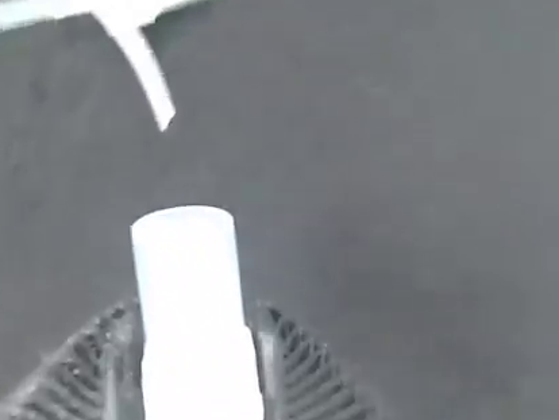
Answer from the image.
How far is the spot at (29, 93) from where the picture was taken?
22.5 cm
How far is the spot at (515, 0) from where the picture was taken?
28.6 cm
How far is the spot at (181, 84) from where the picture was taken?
24.2 cm
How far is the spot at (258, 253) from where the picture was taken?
25.2 cm
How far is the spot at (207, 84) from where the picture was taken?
24.6 cm
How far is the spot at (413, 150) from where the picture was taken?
27.4 cm
